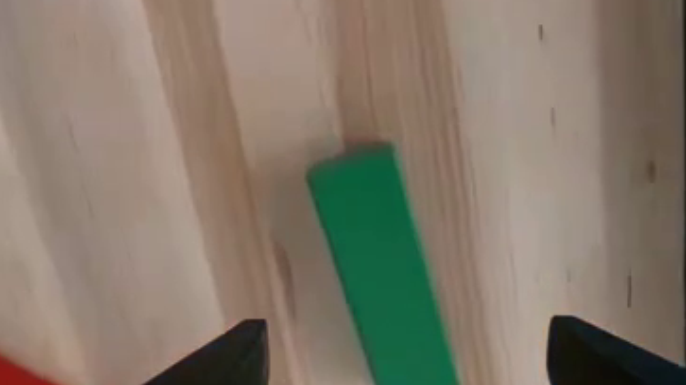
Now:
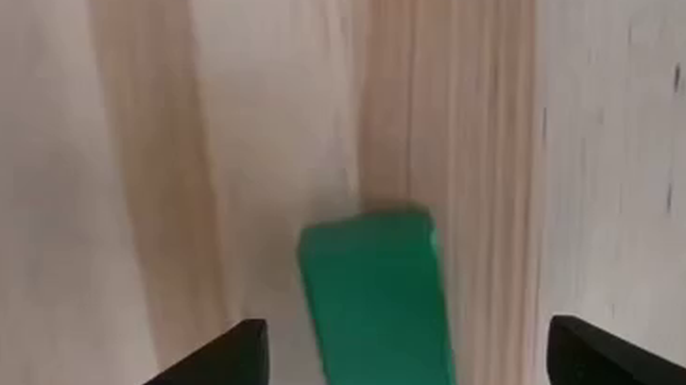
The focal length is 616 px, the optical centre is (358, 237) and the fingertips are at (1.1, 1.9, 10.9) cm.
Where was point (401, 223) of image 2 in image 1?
[374, 156]
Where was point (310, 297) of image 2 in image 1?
[321, 217]
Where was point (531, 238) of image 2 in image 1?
[464, 157]
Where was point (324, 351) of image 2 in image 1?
[337, 260]
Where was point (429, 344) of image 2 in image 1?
[406, 245]
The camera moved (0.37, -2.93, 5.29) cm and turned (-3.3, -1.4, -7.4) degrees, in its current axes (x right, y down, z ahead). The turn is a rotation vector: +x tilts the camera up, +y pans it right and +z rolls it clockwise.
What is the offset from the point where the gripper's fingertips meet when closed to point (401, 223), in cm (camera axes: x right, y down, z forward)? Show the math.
Same point in image 1: (374, 156)
Lens distortion: small
With the camera's turn undone = (374, 156) rotated by (3.3, 1.4, 7.4) degrees = (402, 123)
Parallax in y = 123 − 223 = -100 px
Pixels from centre = 123 − 237 = -114 px
Depth = (focal length × move down − pixels from centre × move ahead) / parallax = (616 × (-2.93) − (-114) × 5.29) / (-100) = (-1804.88 − (-603.06)) / (-100) = -1201.82 / (-100) = 12.0 cm
Right of the camera = (x − centre x) × depth / focal length = (401 − 358) × 12.0 / 616 = 0.8 cm
Down from the camera = (y − centre y) × depth / focal length = (223 − 237) × 12.0 / 616 = -0.3 cm
From the fingertips = (right, down, depth) − fingertips = (0.8, -0.3, 12.0) − (1.1, 1.9, 10.9) = (-0.3, -2.2, 1.1) cm
Would the fingertips close on that exact spot? no
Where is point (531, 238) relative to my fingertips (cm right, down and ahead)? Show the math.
Same point in image 1: (464, 157)
Lens distortion: small
With the camera's turn undone = (464, 157) rotated by (3.3, 1.4, 7.4) degrees = (492, 136)
Parallax in y = 136 − 238 = -102 px
Pixels from centre = 136 − 237 = -101 px
Depth = (focal length × move down − pixels from centre × move ahead) / parallax = (616 × (-2.93) − (-101) × 5.29) / (-102) = (-1804.88 − (-534.29)) / (-102) = -1270.59 / (-102) = 12.5 cm
Right of the camera = (x − centre x) × depth / focal length = (531 − 358) × 12.5 / 616 = 3.5 cm
Down from the camera = (y − centre y) × depth / focal length = (238 − 237) × 12.5 / 616 = 0.0 cm
From the fingertips = (right, down, depth) − fingertips = (3.5, 0.0, 12.5) − (1.1, 1.9, 10.9) = (2.4, -1.9, 1.6) cm
Would the fingertips close on that exact spot? no
